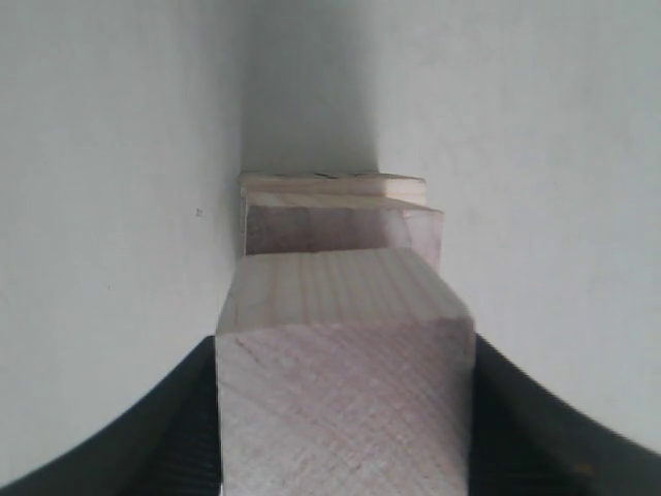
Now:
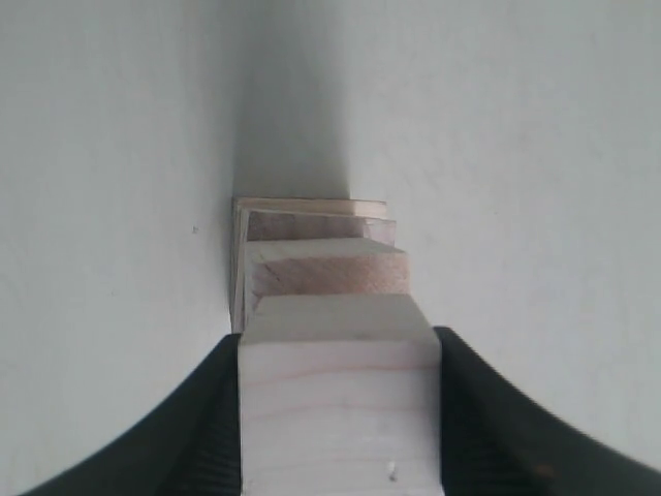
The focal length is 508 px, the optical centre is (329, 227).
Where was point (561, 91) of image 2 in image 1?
[636, 36]
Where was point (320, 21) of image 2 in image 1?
out of view
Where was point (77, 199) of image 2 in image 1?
[62, 179]
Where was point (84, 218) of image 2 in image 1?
[70, 201]
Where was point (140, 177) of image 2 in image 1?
[133, 151]
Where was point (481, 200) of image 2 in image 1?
[536, 172]
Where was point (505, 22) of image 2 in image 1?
out of view
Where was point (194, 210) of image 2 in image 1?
[197, 189]
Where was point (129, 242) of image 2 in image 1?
[123, 227]
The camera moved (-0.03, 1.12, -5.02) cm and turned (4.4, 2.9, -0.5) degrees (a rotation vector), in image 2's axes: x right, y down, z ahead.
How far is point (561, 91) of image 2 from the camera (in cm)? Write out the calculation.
Match in image 1: (636, 36)
Lens distortion: small
Corrected for the turn = (636, 36) rotated by (-4.4, -2.9, 0.5) degrees = (596, 86)
Parallax in x = 596 - 561 = 35 px
Pixels from centre = 596 - 329 = 267 px
Depth = (focal length · move right - pixels from centre · move ahead) / parallax = (508 · (-0.03) - 267 · (-5.02)) / 35 = (-15.24 - (-1340.34)) / 35 = 1325.1 / 35 = 37.9 cm
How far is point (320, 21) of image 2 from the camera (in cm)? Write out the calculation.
Match in image 1: out of view, so can't triangulate
Depth ≈ 33.7 cm
